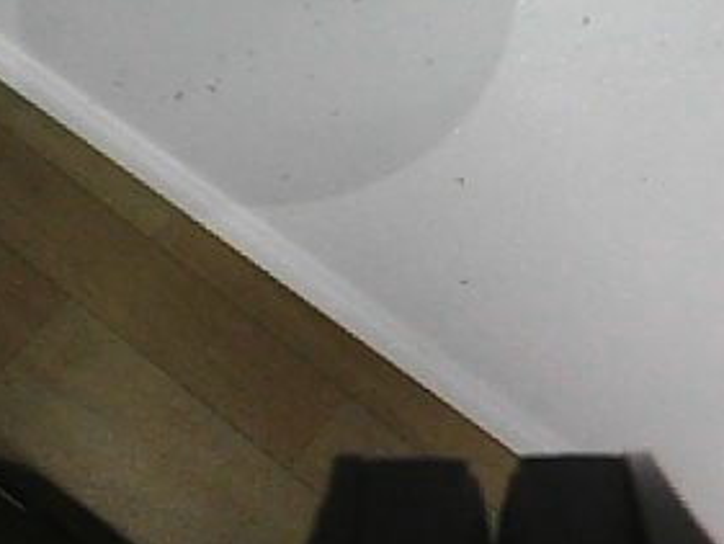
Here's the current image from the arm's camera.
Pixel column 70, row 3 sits 36.2 cm from the camera.
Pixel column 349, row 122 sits 35.0 cm from the camera.
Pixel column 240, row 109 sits 35.2 cm from the camera.
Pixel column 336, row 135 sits 34.9 cm from the camera.
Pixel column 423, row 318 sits 33.3 cm from the camera.
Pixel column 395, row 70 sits 35.4 cm from the camera.
